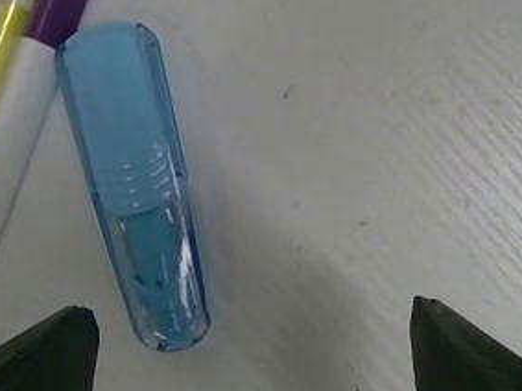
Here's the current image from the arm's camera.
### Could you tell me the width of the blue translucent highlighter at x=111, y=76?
2.5 cm

